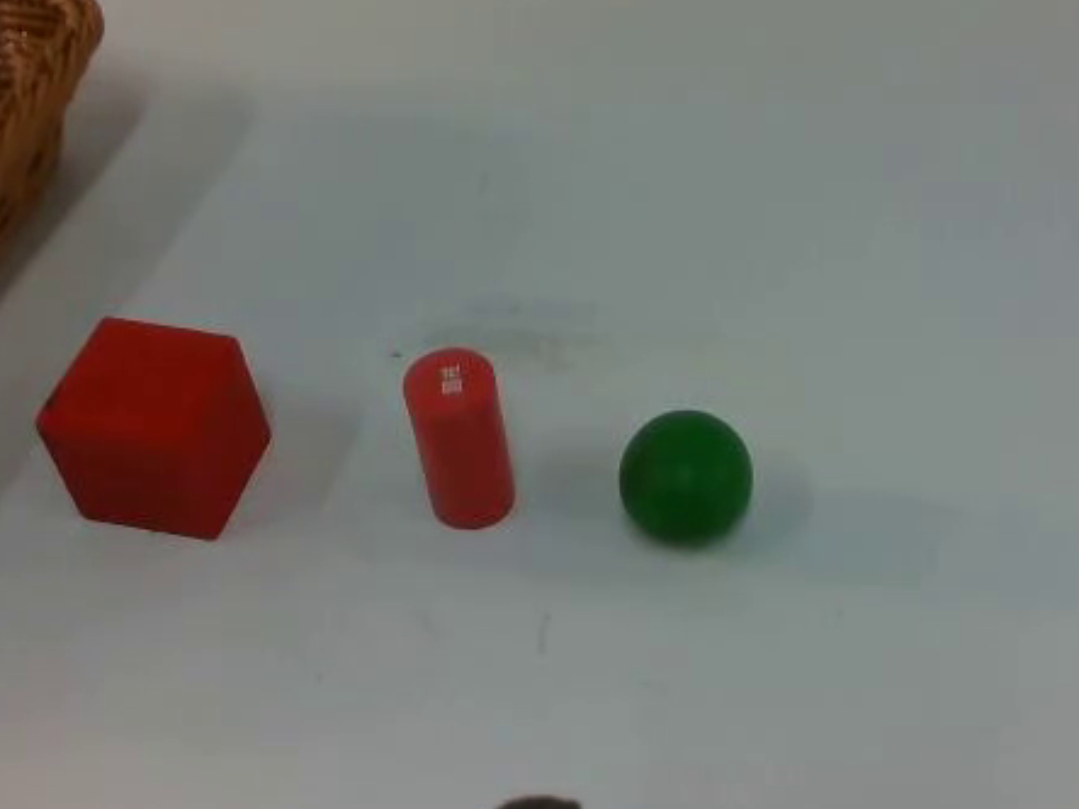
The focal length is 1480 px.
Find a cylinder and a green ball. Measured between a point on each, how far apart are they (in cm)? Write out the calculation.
Cylinder: at (460, 438), depth ~ 46.0 cm
Green ball: at (684, 479), depth ~ 46.1 cm
Difference across the image ~ 7.1 cm
Depth difference = 46.1 - 46.0 = 0.1 cm
Distance = sqrt(difference across the image**2 + depth difference**2) = sqrt(7.1**2 + 0.1**2) = 7.1 cm
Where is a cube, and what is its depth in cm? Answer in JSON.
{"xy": [156, 428], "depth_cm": 45.9}
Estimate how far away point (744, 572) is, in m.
0.48
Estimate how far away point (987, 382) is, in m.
0.53
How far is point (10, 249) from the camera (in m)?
0.58
